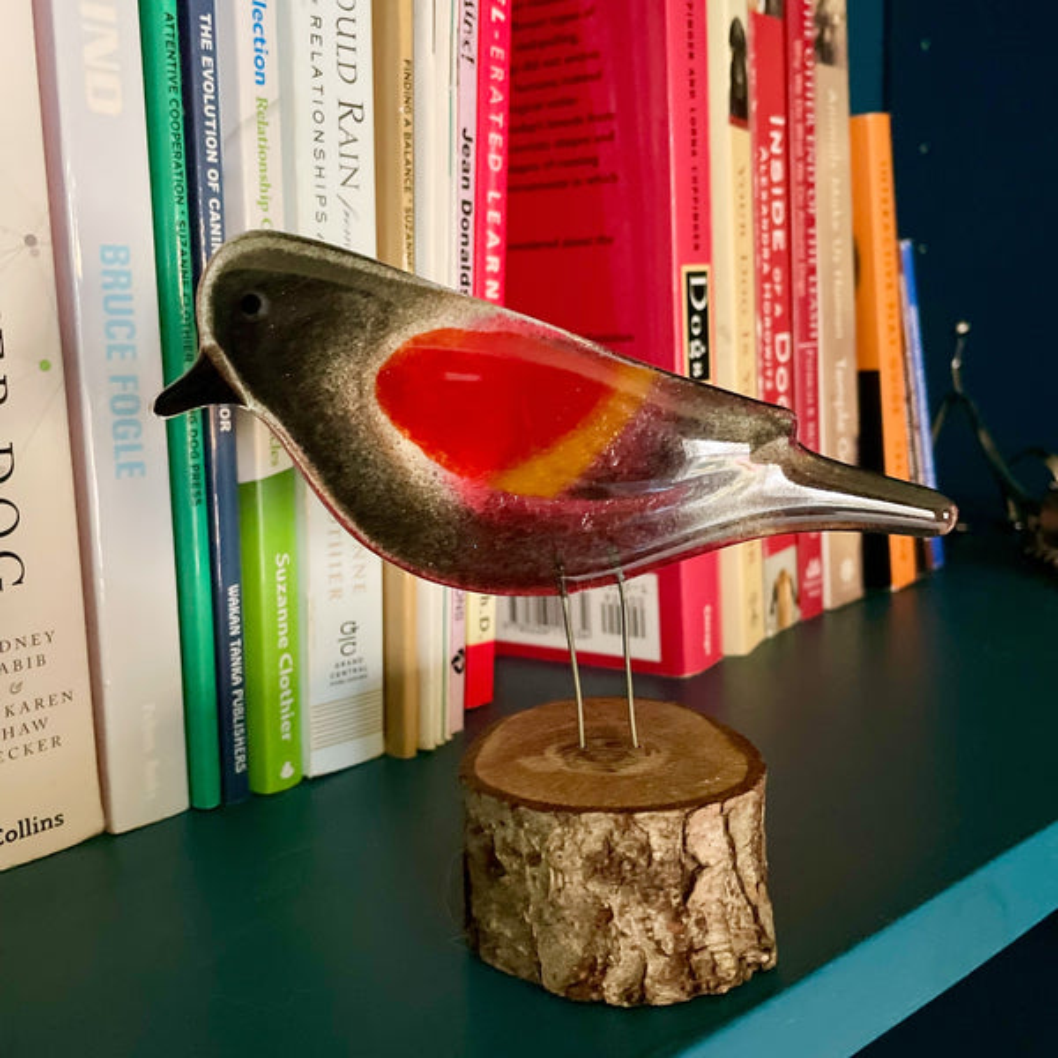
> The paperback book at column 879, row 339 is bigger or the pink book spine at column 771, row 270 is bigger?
the pink book spine
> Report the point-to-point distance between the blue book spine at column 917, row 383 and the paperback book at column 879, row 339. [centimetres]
4.8 centimeters
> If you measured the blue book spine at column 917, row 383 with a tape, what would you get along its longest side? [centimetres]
13.3 centimeters
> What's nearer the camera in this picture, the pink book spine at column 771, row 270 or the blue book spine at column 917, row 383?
the pink book spine
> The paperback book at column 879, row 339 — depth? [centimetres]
73.5 centimeters
